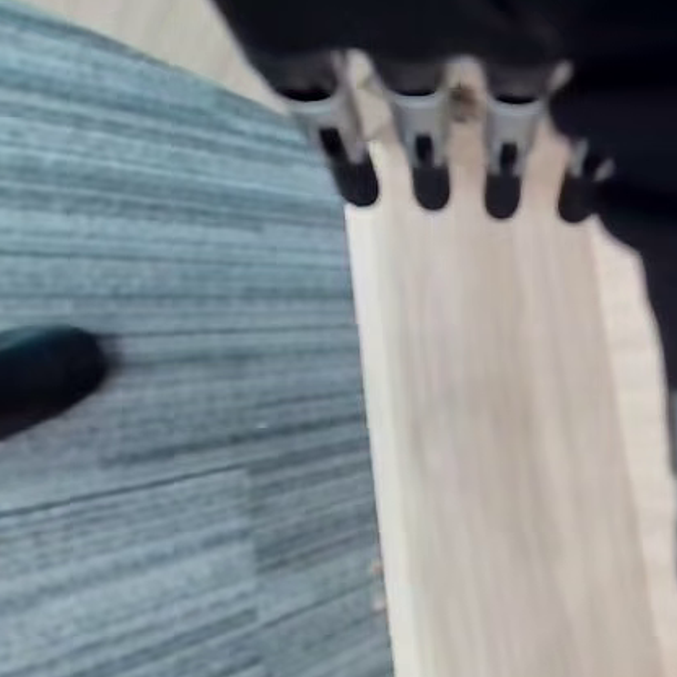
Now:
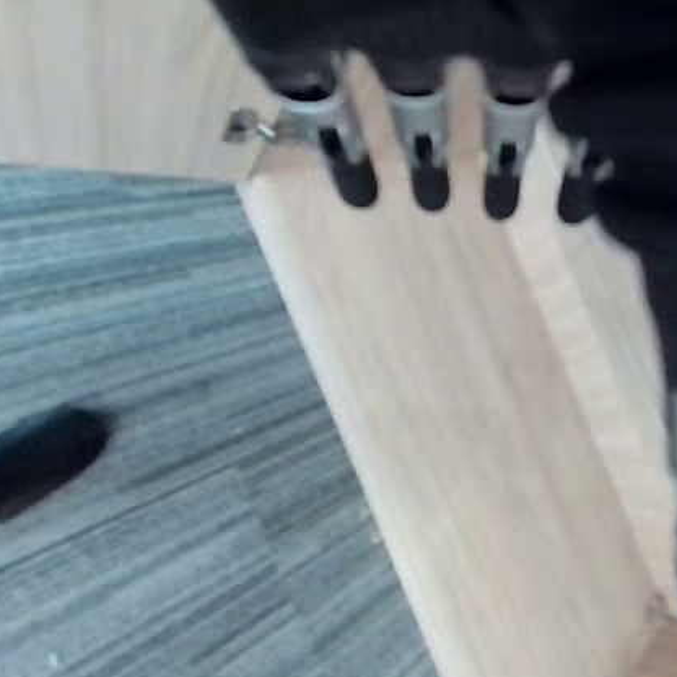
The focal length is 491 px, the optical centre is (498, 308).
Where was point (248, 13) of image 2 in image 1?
on the gripper
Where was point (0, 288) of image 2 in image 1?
[45, 178]
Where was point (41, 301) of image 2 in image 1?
[87, 207]
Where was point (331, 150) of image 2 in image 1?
on the gripper
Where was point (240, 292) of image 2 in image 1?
[310, 264]
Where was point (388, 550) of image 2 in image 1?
[389, 618]
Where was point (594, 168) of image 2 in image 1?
on the gripper
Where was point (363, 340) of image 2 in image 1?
[433, 357]
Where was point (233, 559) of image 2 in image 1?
[209, 589]
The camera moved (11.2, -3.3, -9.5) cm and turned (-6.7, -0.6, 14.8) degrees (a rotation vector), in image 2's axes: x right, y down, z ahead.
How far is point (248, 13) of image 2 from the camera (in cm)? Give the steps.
Same point in image 1: it moves with the camera, so can't triangulate
Depth ~ 6.3 cm
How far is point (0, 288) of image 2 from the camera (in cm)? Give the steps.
Same point in image 1: (45, 178)
Lens distortion: small
Corrected for the turn = (45, 178) rotated by (6.7, 0.6, -14.8) degrees = (18, 240)
Disparity in y = 240 - 288 = -48 px
Pixels from centre = 240 - 308 = -68 px
Depth = (focal length * move down - pixels from centre * move ahead) / disparity = (491 * (-3.3) - (-68) * (-9.5)) / (-48) = (-1620.3 - 646) / (-48) = -2266.3 / (-48) = 47.2 cm
